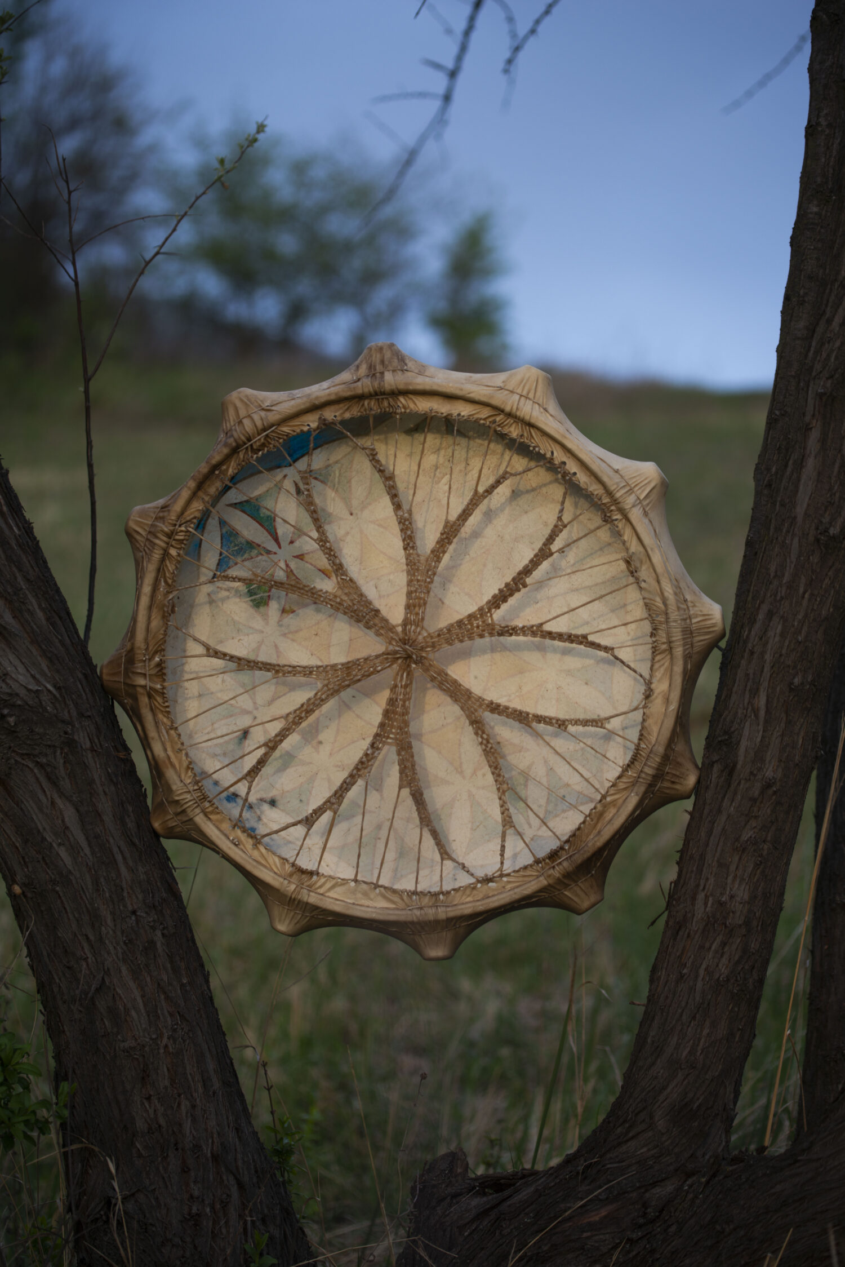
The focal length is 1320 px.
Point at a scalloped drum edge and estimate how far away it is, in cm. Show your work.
Pixel: (536, 420)
Edges: (404, 942), (435, 369)
Apparent size = sqrt((435 - 404)^2 + (942 - 369)^2) = 574 px
Actual size: about 44.3 cm
Depth = focal length * actual size / apparent size = 1320 * 44.3 / 574 = 101.9 cm
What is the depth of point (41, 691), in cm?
92.2
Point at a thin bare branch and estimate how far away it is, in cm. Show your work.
Pixel: (175, 228)
Edges: (92, 375), (258, 122)
Apparent size = sqrt((258 - 92)^2 + (375 - 122)^2) = 303 px
Actual size: about 24.2 cm
Depth = focal length * actual size / apparent size = 1320 * 24.2 / 303 = 105.4 cm
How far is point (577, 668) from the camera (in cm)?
109.3
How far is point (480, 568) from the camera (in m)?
1.11
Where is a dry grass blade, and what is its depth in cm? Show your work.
Pixel: (556, 1060)
Edges: (533, 1167), (577, 952)
Apparent size = sqrt((577 - 533)^2 + (1167 - 952)^2) = 219 px
Actual size: about 17.6 cm
Depth = focal length * actual size / apparent size = 1320 * 17.6 / 219 = 106.1 cm
